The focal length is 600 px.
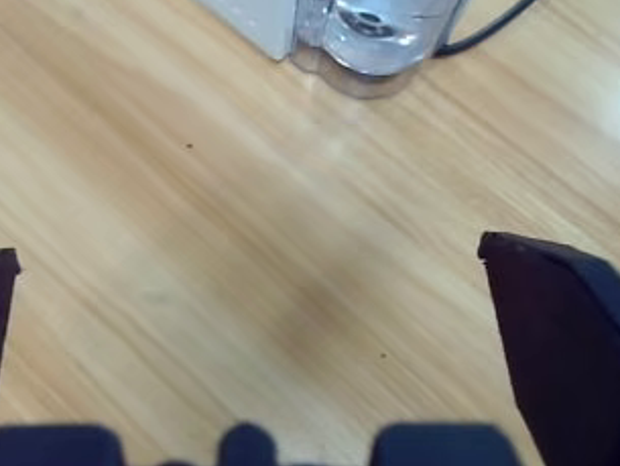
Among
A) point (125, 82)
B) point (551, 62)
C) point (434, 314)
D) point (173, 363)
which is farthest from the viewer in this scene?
point (551, 62)

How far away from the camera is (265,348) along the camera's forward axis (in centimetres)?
31.5

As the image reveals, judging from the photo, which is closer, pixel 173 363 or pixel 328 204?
pixel 173 363

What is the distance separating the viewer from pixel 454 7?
317mm

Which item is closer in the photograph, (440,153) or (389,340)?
(389,340)

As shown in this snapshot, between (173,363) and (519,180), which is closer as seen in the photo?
(173,363)

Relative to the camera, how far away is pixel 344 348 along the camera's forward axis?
32.0 cm

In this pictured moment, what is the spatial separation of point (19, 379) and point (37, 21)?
21.7 centimetres

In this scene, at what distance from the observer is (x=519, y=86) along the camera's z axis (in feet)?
1.257

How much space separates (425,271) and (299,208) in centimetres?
7.8

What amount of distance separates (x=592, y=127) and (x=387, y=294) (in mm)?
161

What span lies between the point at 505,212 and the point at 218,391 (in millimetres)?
189

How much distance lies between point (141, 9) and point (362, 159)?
0.544 feet

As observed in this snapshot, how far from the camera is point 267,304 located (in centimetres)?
32.3

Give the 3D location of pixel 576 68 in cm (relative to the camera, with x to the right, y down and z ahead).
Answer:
(15.8, -9.8, 39.1)

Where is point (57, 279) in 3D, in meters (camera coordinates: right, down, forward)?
(-0.137, 0.025, 0.315)

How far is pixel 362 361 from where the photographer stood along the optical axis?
319 millimetres

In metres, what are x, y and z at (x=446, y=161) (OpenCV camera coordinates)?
(0.077, -0.040, 0.362)

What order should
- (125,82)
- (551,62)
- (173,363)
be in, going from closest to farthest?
1. (173,363)
2. (125,82)
3. (551,62)

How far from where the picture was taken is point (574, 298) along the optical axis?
9.2 cm

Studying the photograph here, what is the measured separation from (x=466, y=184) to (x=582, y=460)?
283mm

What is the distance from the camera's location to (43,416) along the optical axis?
0.291 metres

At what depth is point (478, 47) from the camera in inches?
15.31
